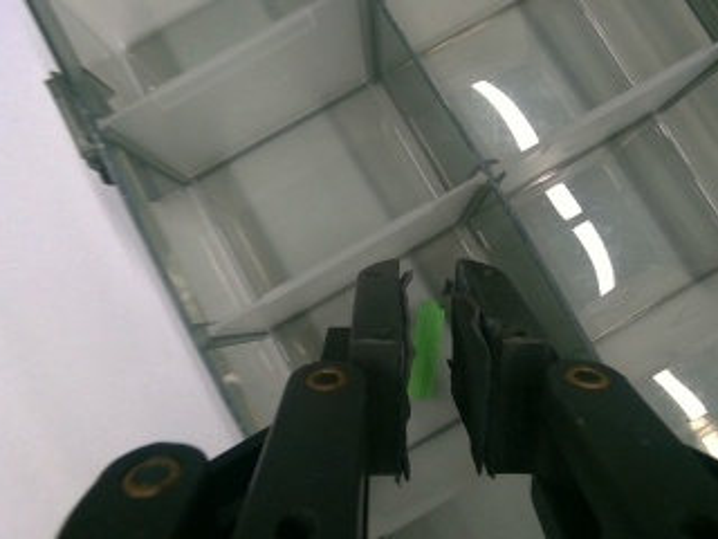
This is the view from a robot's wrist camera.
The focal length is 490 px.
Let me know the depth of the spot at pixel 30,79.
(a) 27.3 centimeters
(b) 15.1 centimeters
b
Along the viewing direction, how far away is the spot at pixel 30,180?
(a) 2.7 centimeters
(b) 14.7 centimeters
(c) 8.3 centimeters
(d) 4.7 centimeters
b
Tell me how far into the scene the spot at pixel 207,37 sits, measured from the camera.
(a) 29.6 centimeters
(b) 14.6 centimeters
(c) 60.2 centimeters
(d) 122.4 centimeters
b
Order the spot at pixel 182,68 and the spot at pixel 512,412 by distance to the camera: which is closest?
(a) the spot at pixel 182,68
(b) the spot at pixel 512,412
b
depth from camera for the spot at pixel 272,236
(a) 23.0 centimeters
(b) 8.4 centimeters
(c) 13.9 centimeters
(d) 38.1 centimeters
c
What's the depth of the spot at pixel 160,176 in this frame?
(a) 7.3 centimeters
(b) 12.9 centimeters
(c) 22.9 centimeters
b
